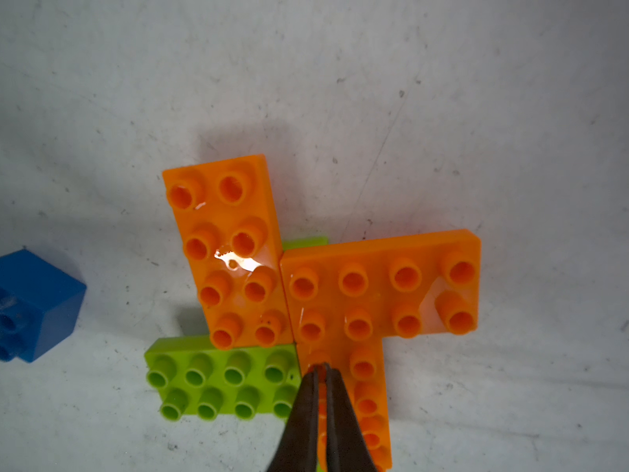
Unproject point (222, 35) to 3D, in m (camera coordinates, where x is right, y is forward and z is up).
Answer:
(-0.030, 0.088, 0.061)

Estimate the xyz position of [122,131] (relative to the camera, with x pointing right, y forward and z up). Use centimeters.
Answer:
(-7.1, 10.1, 3.6)

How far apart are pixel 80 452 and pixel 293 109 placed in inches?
8.69

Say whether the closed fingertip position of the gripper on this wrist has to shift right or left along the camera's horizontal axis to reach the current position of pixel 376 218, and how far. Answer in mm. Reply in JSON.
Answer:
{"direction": "right", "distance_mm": 19}

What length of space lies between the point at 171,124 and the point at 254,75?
0.035 m

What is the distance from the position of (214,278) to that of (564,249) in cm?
12.7

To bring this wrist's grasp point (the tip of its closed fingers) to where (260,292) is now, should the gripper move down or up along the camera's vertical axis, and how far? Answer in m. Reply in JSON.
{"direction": "up", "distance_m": 0.033}

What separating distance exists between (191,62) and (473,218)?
112mm

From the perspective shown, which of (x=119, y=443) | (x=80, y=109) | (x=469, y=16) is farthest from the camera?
(x=119, y=443)

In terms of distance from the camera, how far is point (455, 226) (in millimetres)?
97

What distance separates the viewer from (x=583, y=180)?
0.285 ft

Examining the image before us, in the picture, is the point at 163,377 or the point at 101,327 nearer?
the point at 163,377

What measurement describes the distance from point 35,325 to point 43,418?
9.0 centimetres

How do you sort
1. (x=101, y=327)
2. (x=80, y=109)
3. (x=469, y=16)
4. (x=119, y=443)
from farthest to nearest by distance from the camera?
(x=119, y=443) > (x=101, y=327) > (x=80, y=109) > (x=469, y=16)

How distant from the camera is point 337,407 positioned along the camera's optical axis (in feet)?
0.248

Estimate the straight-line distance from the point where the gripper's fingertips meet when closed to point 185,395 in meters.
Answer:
0.061

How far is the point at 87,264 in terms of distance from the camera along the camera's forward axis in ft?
0.398

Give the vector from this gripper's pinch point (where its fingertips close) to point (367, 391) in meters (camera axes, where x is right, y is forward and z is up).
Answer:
(0.016, 0.002, -0.003)

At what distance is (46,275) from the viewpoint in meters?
0.118

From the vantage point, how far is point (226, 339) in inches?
3.86

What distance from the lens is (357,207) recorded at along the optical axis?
9.9 cm

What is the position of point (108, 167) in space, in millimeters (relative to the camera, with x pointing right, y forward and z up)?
(-80, 106, 25)

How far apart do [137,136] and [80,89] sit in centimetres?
2.4

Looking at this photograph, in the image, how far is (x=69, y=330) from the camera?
0.130m

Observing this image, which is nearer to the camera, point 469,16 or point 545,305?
point 469,16

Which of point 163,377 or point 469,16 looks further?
point 163,377

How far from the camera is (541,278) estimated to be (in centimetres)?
9.9
